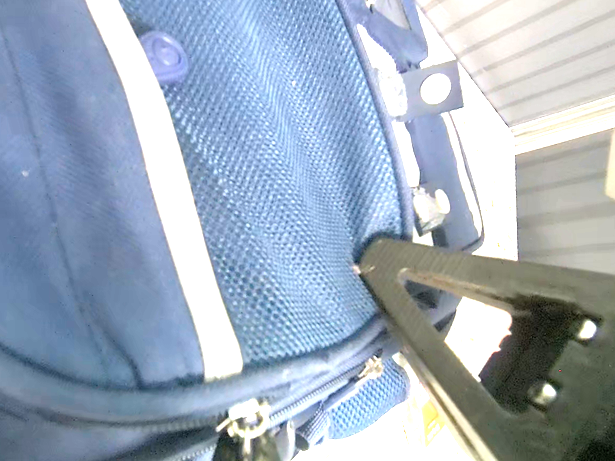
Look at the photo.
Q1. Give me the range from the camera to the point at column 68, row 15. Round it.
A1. I'd say 7 centimeters.

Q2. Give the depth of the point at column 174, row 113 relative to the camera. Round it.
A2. The point at column 174, row 113 sits about 8 centimeters away.

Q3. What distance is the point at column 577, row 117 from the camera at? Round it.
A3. About 76 centimeters from the camera.

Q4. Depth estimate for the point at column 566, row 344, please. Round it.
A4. It's 12 centimeters away.

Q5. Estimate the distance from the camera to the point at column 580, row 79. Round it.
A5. Maybe 70 centimeters.

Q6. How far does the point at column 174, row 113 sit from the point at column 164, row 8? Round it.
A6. Around 3 centimeters.

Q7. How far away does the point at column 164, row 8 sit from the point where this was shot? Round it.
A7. The depth is 9 centimeters.

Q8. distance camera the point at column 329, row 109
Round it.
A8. Approximately 13 centimeters.

